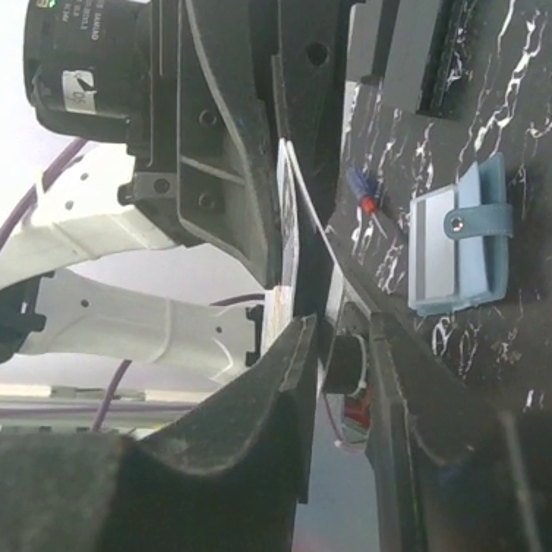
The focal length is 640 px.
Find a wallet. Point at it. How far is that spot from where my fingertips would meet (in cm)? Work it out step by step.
Where the fingertips would meet: at (317, 316), depth ~ 14.9 cm
Wallet: at (460, 213), depth ~ 44.1 cm
Forward = object depth - fingertip depth = 44.1 - 14.9 = 29.2 cm
Right of the fingertips ~ 8.4 cm
Down from the fingertips ~ -3.7 cm
Total distance = sqrt(forward**2 + right**2 + down**2) = sqrt(29.2**2 + 8.4**2 + (-3.7)**2) = 30.6 cm
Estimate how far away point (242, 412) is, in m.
0.085
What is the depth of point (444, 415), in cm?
8.2
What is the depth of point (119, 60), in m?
0.281
